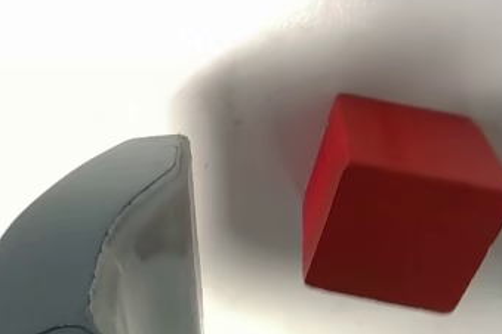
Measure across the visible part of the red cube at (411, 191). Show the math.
Physical span: about 5.2 cm
Edge pixels: (389, 302), (428, 110)
Span in pixels = sqrt((428 - 389)^2 + (302 - 110)^2) = 196 px
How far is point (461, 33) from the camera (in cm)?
14.6
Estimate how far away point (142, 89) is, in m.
0.169
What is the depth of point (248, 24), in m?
0.153
